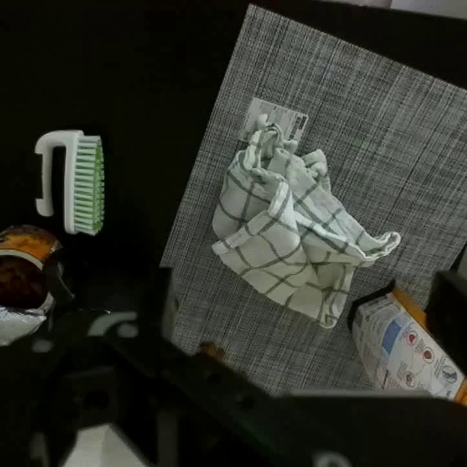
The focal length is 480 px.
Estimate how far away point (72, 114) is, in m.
0.470
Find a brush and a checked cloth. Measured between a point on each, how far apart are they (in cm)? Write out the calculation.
Brush: at (87, 185), depth ≈ 46.5 cm
Checked cloth: at (291, 220), depth ≈ 43.2 cm
Offset across the image ≈ 19.6 cm
Depth offset = 46.5 - 43.2 = 3.3 cm
Distance = sqrt(offset across the image^2 + depth offset^2) = sqrt(19.6^2 + 3.3^2) = 19.9 cm
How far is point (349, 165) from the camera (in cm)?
50.3
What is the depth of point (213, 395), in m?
0.086
